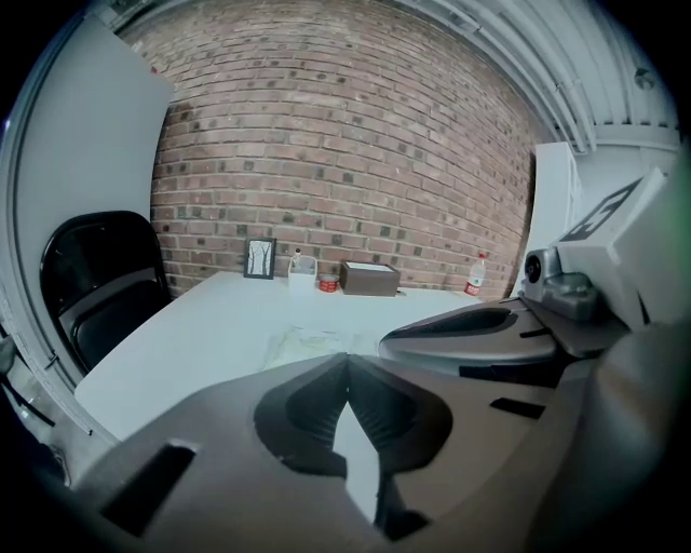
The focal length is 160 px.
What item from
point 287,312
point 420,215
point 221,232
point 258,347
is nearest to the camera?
point 258,347

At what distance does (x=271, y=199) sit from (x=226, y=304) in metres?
0.381

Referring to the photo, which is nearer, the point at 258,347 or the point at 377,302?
the point at 258,347

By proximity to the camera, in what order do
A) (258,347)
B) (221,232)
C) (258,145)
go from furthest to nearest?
1. (221,232)
2. (258,145)
3. (258,347)

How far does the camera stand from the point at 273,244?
1.844 feet

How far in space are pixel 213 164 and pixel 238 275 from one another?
1.421ft

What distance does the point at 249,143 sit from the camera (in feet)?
1.431

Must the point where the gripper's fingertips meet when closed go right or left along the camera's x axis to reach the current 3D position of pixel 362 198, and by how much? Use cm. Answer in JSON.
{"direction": "right", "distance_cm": 5.4}

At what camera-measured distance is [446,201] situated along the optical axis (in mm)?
646

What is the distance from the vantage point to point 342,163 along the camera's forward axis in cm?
52.6

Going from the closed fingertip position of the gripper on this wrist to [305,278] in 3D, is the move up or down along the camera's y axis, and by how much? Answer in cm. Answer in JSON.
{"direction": "up", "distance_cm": 4.2}

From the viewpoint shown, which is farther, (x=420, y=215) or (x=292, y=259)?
(x=420, y=215)

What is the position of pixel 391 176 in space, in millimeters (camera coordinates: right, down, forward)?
(179, -385, 571)

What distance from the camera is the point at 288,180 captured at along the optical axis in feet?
1.682

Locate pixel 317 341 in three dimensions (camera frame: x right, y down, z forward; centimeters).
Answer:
(-4.1, 9.9, 22.8)

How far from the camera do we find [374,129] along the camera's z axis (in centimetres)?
49.7

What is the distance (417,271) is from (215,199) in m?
0.897

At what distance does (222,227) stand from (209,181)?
0.181m

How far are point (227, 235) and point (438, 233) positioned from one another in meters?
0.898

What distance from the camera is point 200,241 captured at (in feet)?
1.661

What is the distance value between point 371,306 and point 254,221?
1.673 ft

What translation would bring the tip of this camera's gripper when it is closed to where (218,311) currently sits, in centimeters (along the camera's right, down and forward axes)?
(-32.1, 3.8, 22.7)

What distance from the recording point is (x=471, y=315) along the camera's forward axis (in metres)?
0.095

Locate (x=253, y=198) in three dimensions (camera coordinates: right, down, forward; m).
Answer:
(-0.332, -0.274, 0.506)

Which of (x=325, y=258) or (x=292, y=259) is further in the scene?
(x=325, y=258)

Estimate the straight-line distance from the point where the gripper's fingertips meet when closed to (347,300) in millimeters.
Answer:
405

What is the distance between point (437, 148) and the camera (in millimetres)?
558
